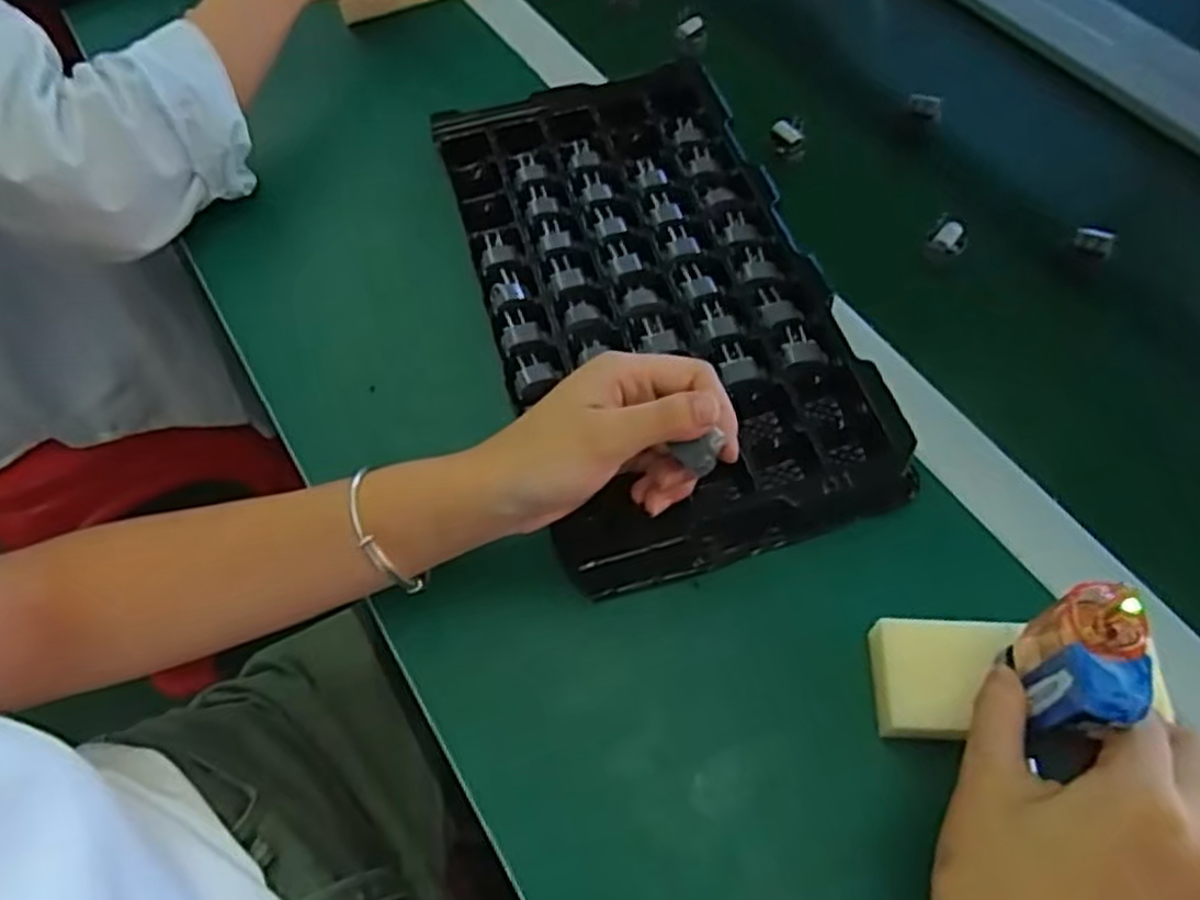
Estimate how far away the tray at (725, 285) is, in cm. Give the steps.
Endpoints: (609, 81), (749, 558)
True size ≈ 31.0 cm
Size in the image = √((749 - 609)² + (558 - 81)²) = 497 px
Focal length ≈ 810 px
Distance = focal length × true size / size in the image = 810 × 31.0 / 497 = 50.5 cm
